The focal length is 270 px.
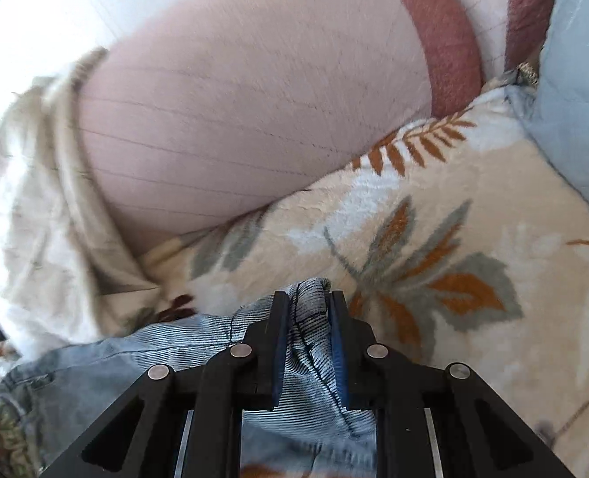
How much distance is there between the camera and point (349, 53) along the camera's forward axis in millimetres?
192

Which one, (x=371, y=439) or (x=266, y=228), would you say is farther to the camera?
(x=266, y=228)

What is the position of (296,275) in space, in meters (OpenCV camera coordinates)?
(0.002, 0.030, 0.220)

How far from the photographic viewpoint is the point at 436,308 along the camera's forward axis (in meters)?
0.17

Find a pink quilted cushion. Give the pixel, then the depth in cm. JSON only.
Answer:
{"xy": [241, 111], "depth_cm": 21.0}

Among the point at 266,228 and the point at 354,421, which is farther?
the point at 266,228

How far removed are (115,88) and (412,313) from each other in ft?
1.08

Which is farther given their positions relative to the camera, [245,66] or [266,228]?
[266,228]

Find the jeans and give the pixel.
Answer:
(153, 353)

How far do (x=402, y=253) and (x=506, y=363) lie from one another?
11.7cm

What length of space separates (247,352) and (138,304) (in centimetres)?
23.8

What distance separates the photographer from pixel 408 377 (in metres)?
0.06

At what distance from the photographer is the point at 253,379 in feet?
0.23

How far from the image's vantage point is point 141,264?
277mm

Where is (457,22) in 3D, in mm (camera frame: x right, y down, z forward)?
(176, -234, 180)

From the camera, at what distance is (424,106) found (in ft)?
0.75

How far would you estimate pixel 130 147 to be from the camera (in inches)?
8.26

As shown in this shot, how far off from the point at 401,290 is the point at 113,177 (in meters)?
0.28

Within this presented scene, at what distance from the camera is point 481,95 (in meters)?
0.22
